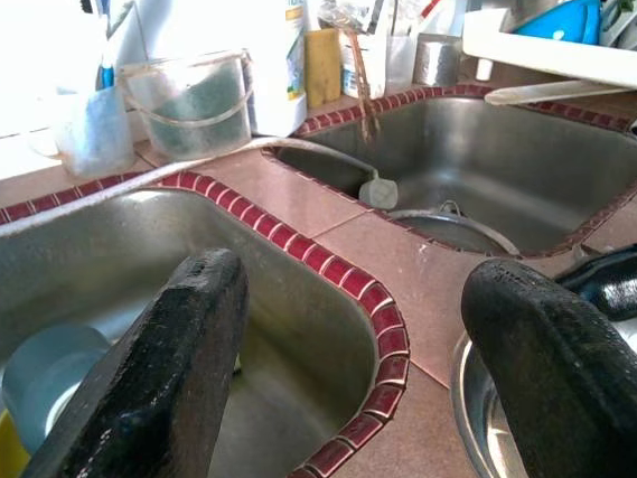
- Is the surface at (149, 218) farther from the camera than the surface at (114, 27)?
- yes
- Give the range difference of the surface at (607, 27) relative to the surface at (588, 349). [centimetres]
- 56.0cm
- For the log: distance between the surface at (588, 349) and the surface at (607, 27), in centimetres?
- 74.4cm
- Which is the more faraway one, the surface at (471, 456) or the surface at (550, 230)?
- the surface at (550, 230)
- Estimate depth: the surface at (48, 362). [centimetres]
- 30.5cm
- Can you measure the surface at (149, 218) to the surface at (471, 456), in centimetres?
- 35.3cm
